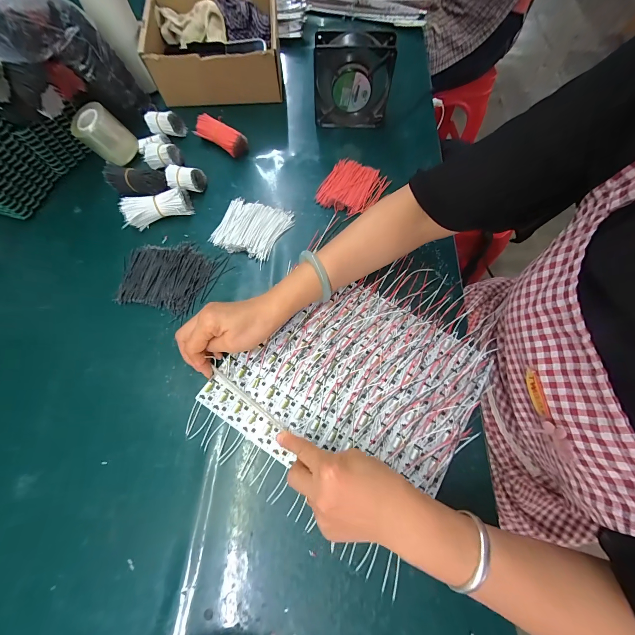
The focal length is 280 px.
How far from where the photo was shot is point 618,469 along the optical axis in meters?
0.199

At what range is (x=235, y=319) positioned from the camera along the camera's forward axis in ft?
1.014

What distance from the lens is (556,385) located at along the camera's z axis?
23.1 cm

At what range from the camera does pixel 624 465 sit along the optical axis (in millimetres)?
194

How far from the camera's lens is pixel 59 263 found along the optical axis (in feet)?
1.354

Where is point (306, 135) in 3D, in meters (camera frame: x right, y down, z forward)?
(-0.021, -0.328, 0.510)

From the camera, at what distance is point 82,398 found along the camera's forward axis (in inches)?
13.52

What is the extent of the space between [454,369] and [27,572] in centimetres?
50.9

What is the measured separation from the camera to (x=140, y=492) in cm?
30.9

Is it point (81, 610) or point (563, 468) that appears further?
point (81, 610)

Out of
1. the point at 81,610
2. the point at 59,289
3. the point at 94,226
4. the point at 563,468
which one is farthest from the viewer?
the point at 94,226

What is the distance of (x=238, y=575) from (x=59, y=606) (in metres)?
0.172

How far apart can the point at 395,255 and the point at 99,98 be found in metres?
0.516

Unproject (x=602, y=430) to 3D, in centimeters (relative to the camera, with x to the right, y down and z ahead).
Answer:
(20.4, 8.1, 20.2)

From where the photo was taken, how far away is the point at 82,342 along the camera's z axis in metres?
0.365

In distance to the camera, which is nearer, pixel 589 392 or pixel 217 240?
pixel 589 392

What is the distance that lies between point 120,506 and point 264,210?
1.355ft

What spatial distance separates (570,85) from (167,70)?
0.536 m

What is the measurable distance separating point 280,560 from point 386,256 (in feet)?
1.172

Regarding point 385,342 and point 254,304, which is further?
point 385,342

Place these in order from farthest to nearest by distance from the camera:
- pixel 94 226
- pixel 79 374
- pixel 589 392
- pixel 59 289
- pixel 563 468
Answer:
pixel 94 226, pixel 59 289, pixel 79 374, pixel 563 468, pixel 589 392

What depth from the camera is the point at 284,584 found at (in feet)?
0.944

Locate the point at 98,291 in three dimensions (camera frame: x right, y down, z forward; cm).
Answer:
(-30.4, -3.6, 39.4)
